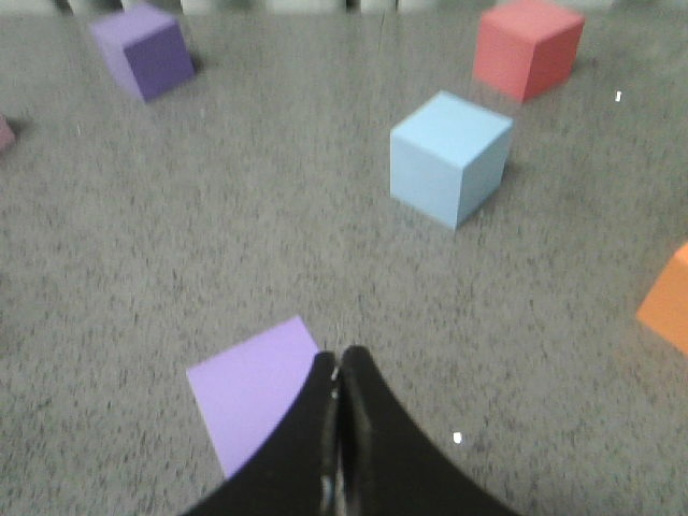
Between the surface at (90, 51) and the surface at (527, 385), the one closer to the camera is the surface at (527, 385).
Taking depth into account, the surface at (152, 369) and the surface at (620, 280) are 30.0 cm apart.
In the depth comparison of the surface at (152, 369) and the surface at (625, 433), the closer one is the surface at (625, 433).
Looking through the camera, the surface at (110, 79) is about 54.1 cm away.
Looking through the camera, the surface at (620, 280) is about 34.2 cm away.
The surface at (296, 286) has a depth from the camera of 35.7 cm.
